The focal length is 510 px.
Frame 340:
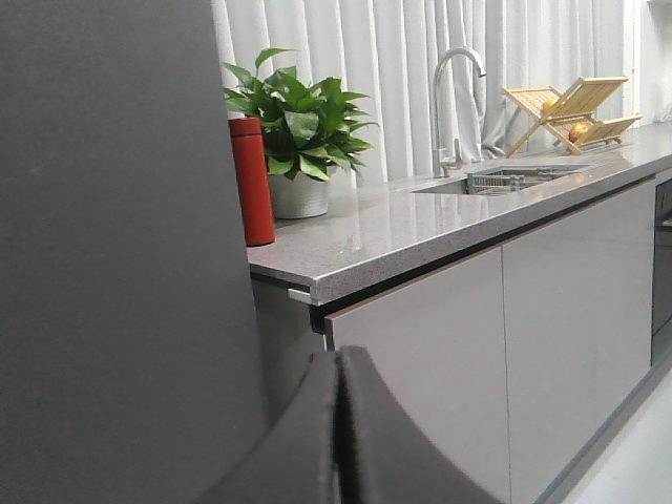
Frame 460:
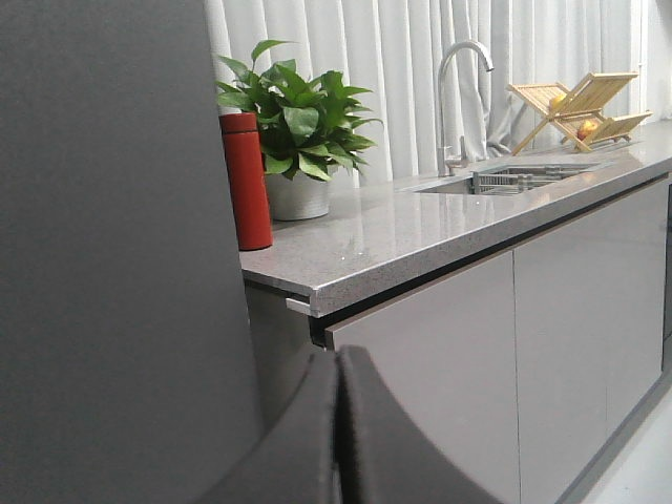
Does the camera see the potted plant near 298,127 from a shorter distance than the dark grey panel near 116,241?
No

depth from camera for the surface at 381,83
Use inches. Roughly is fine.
The depth is 63 inches.

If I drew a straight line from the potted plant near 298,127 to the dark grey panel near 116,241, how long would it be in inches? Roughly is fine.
Just about 24 inches.

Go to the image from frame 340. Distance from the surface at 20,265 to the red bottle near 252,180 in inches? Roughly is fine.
It's about 18 inches.

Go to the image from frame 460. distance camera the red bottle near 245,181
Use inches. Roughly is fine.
Around 35 inches.

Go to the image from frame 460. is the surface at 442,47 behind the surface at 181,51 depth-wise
Yes

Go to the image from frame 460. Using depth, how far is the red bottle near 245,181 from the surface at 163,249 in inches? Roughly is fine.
Roughly 15 inches in a straight line.

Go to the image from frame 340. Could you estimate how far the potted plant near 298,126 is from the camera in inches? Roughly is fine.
41 inches or so.

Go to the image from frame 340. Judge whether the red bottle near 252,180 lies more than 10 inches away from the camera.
Yes

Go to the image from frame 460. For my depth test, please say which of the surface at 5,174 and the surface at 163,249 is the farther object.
That's the surface at 163,249.

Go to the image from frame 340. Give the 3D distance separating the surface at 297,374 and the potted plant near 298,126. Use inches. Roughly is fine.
Around 19 inches.

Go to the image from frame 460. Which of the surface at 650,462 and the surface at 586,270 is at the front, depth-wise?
The surface at 586,270 is in front.

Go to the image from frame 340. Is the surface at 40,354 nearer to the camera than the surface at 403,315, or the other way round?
The surface at 40,354, I think.

